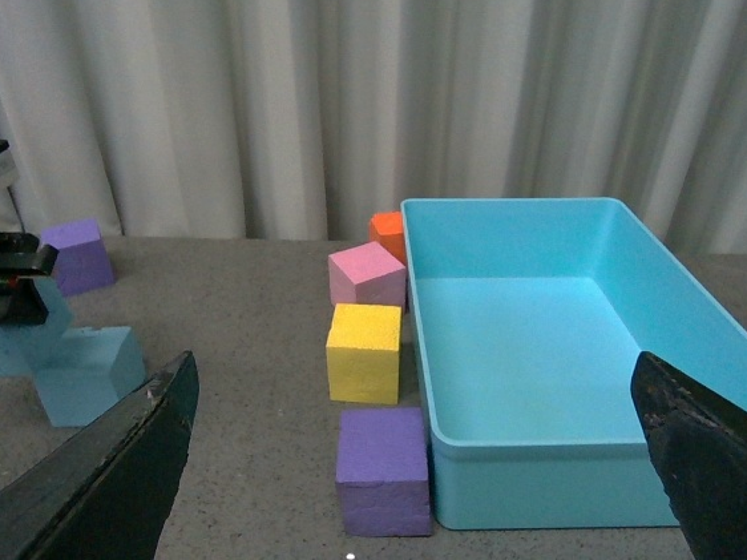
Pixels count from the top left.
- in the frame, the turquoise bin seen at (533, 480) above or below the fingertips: below
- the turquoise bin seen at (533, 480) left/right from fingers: right by 9.7 centimeters
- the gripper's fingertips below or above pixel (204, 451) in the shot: above
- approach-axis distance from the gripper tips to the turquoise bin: 13.3 centimeters
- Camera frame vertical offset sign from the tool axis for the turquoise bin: down
